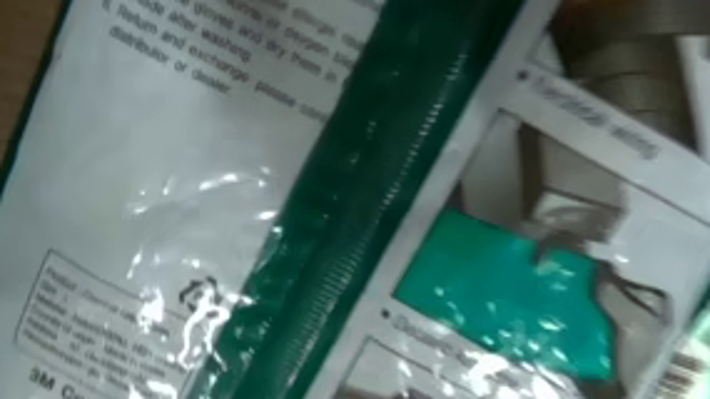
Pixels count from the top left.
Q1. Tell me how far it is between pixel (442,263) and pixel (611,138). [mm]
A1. 36 millimeters

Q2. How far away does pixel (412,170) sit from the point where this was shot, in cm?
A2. 14.1 centimeters

